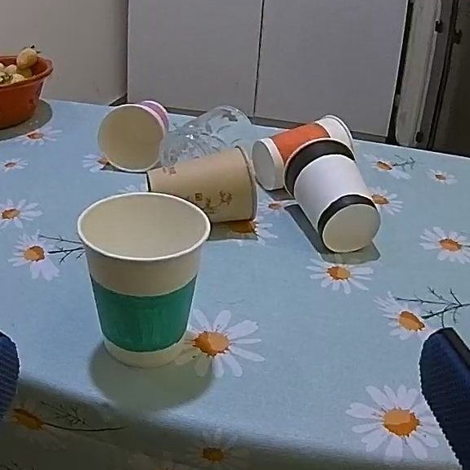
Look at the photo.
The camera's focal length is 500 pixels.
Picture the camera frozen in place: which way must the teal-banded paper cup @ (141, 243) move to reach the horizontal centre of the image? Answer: right
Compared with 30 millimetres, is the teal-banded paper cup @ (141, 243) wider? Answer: yes
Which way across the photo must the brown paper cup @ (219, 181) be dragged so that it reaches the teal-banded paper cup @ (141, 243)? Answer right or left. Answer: left
